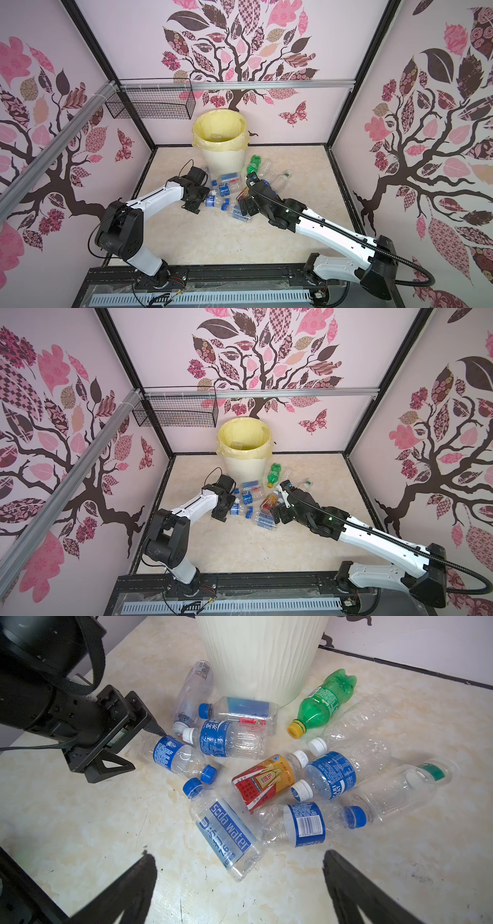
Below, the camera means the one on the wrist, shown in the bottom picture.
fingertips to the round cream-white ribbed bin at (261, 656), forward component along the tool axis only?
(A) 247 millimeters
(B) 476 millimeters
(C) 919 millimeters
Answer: A
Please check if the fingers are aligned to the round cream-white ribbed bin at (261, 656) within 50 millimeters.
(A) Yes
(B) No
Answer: B
